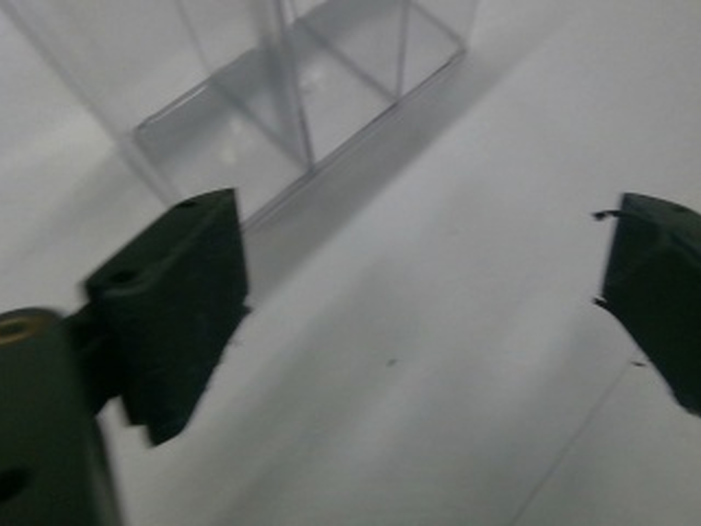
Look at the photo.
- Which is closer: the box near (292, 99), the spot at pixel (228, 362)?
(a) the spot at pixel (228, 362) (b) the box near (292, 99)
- a
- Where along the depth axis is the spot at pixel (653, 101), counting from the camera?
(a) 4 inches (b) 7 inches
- b
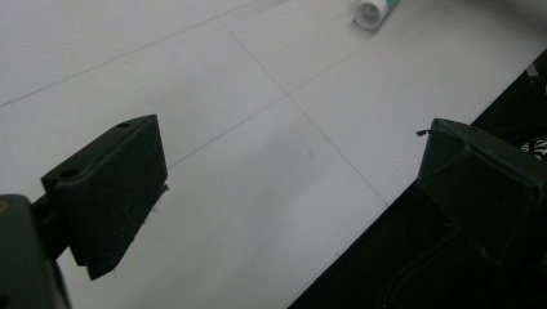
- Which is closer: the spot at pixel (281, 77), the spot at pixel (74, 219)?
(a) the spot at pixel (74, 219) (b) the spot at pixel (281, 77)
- a
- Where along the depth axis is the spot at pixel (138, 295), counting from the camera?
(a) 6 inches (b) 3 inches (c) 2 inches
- a
